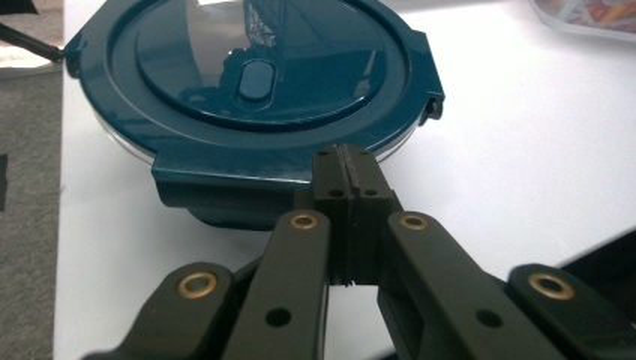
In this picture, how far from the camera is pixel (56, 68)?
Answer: 1.188 m
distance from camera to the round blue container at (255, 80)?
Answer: 0.145 m
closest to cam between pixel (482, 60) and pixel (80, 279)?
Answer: Pixel (80, 279)
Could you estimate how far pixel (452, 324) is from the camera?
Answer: 0.050 m
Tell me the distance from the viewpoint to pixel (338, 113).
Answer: 0.137 m
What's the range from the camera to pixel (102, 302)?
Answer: 0.135 m
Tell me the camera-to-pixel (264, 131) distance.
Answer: 0.128 m
